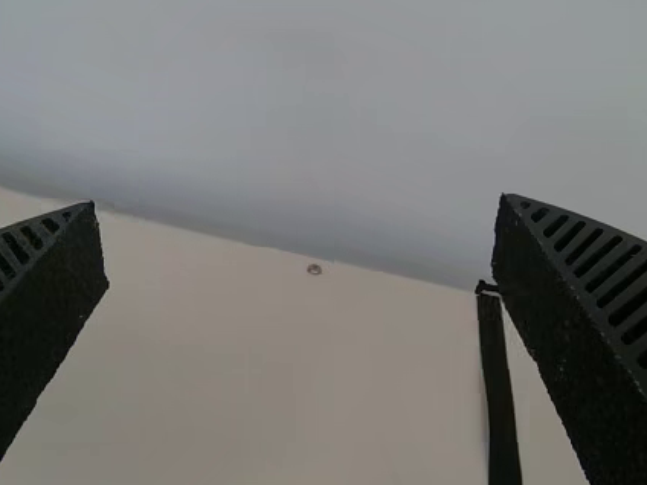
I'd like the distance from the camera to the surface at column 447, row 256. Give it in centimetres. Roughly is fine. Tell me briefly.
Answer:
Somewhere near 64 cm.
What is the direct line distance between the surface at column 266, row 228 and the surface at column 341, row 183? Give it in centimetres. Roughly is fine. Tell me briefly.
Answer:
About 10 cm, straight-line.
Depth-wise, which is further back, the surface at column 130, row 438 or the surface at column 266, row 228? Answer in a sentence.
Answer:
The surface at column 266, row 228, it's more distant.
